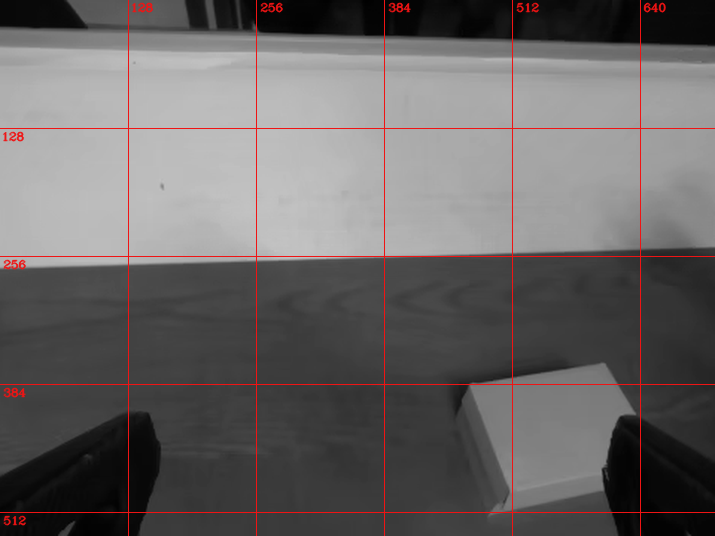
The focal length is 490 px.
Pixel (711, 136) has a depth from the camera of 75.0 cm.
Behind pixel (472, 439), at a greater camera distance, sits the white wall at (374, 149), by 9.8 cm.
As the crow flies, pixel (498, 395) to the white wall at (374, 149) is 39.2 cm.
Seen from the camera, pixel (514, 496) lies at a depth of 53.2 cm.
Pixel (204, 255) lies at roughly 86.2 cm from the camera.
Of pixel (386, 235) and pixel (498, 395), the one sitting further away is pixel (386, 235).
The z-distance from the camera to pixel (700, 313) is 83.7 cm.
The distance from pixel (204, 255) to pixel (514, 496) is 61.9 cm.
